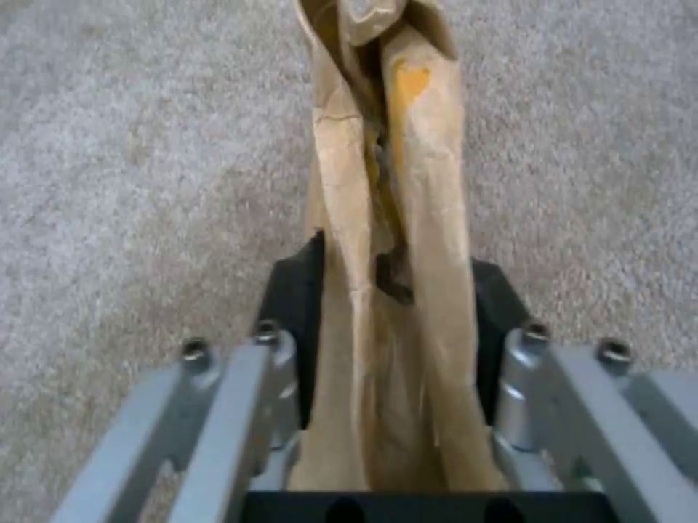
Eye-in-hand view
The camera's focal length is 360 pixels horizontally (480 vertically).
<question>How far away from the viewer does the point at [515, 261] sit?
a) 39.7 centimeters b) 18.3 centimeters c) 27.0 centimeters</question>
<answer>b) 18.3 centimeters</answer>
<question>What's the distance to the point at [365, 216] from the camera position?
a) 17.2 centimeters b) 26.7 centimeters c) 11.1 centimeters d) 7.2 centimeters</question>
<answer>c) 11.1 centimeters</answer>
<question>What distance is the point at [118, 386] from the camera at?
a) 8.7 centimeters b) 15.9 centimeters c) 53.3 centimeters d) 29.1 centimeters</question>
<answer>b) 15.9 centimeters</answer>
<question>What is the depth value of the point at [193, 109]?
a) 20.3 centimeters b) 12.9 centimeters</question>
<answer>a) 20.3 centimeters</answer>
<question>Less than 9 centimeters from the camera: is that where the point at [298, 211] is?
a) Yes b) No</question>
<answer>b) No</answer>
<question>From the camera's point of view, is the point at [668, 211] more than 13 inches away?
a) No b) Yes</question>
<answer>a) No</answer>
